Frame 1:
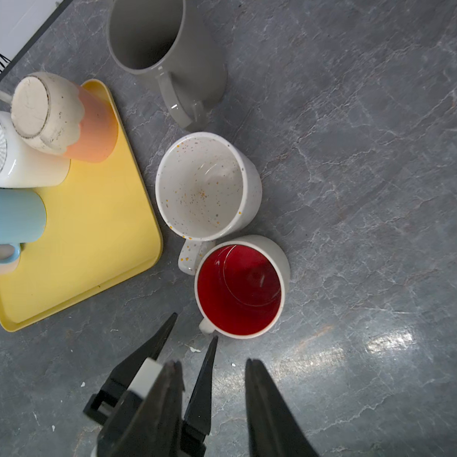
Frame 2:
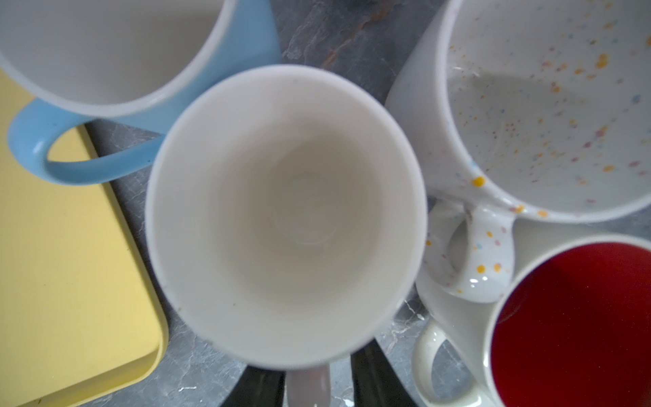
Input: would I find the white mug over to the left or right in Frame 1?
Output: Left.
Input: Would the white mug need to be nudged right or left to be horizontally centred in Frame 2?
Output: Left.
